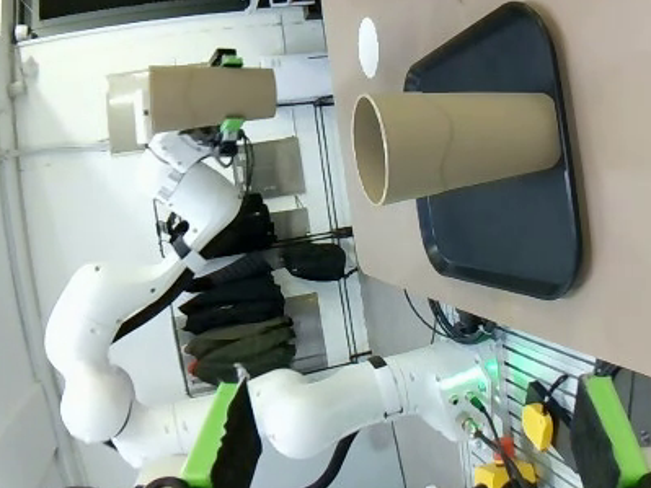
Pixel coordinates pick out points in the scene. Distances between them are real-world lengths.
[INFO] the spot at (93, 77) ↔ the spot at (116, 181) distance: 0.78 m
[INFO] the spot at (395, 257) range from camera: 0.93 m
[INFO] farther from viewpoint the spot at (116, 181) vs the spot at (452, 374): The spot at (116, 181)
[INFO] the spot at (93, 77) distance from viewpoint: 3.97 m
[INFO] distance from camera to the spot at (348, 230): 4.31 m
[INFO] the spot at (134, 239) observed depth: 4.12 m
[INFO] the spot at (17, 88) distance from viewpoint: 3.81 m
